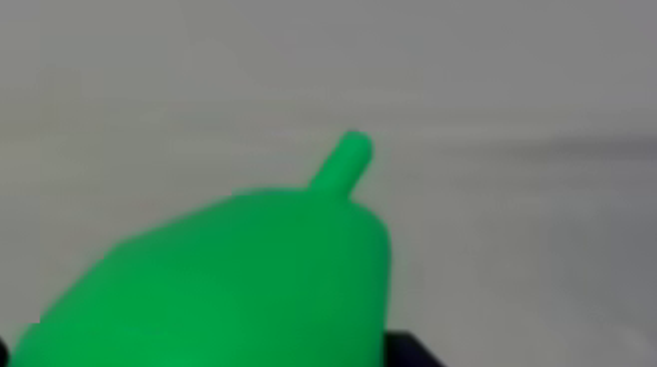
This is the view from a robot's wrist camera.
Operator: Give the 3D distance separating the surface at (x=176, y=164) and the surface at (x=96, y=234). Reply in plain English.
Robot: Roughly 0.066 meters.
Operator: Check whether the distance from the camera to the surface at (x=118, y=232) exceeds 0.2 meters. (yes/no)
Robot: Yes.
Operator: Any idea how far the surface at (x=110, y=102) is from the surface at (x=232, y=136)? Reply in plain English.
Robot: My estimate is 0.077 meters.
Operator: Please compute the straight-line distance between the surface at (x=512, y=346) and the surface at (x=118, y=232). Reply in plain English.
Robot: Roughly 0.230 meters in a straight line.
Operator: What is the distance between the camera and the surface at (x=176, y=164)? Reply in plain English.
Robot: 0.456 meters, roughly.
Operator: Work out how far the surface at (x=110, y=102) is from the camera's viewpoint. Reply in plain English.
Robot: Its depth is about 0.453 meters.
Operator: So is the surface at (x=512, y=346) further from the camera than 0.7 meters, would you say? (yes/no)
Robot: No.
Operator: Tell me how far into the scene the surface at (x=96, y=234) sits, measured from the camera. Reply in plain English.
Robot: It's 0.423 meters away.
